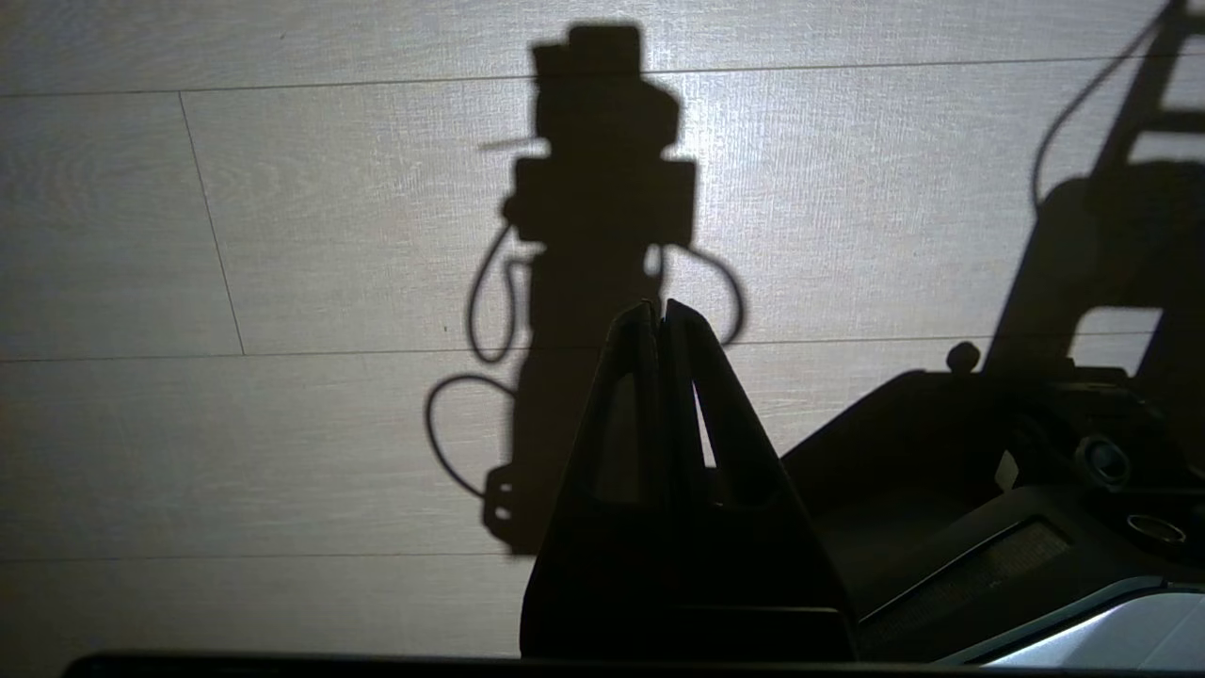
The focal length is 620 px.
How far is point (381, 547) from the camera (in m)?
0.56
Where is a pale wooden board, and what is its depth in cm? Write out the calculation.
Position in the image: (110, 269)
Edges: (112, 96), (119, 355)
Apparent span = √((119 − 112)² + (355 − 96)²) = 259 px
Real span ≈ 20.2 cm
Depth = focal length × real span / apparent span = 620 × 20.2 / 259 = 48.4 cm
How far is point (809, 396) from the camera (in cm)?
49.8
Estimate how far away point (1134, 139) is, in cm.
42.2
